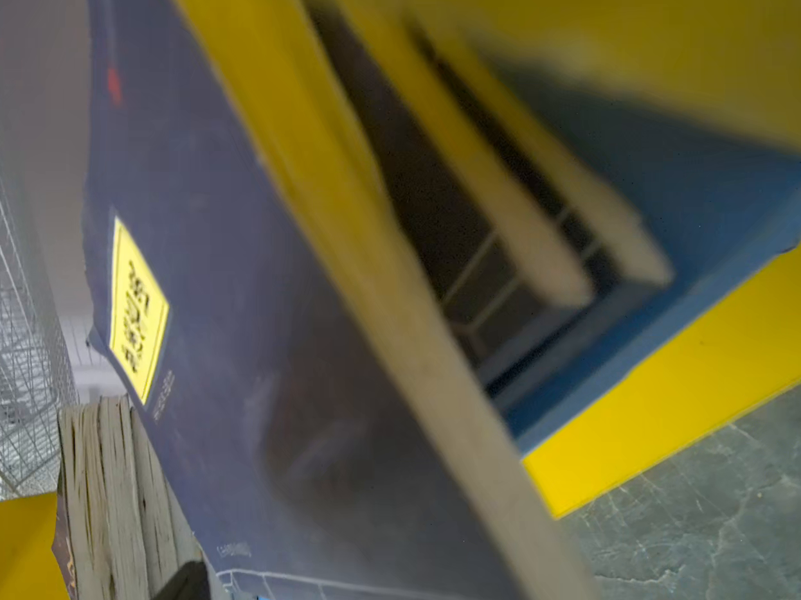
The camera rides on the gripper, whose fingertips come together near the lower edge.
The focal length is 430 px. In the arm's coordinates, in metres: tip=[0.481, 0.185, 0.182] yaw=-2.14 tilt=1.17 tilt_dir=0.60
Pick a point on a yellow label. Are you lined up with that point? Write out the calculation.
Yellow label: pixel (138, 301)
Spot straight below the gripper: (730, 458)
Error right in the picture ≈ -0.050 m
Error up in the picture ≈ 0.057 m
Picture right, in the arm's axes = (cos(yaw), sin(yaw)) = (cos(-2.14), sin(-2.14)) = (-0.539, -0.842)
Picture up, in the arm's axes = (-sin(yaw), cos(yaw)) = (0.842, -0.539)
Move = error right × picture right + error up × picture up = -0.050 × (-0.539, -0.842) + 0.057 × (0.842, -0.539) = (0.075, 0.011) m
Goal = tip + move = (0.481, 0.185) + (0.075, 0.011) = (0.556, 0.196) m
Distance to move = √(0.075² + 0.011²) = 0.076 m
Lined up (within 0.02 m)? 0.076 ≥ 0.02, so no
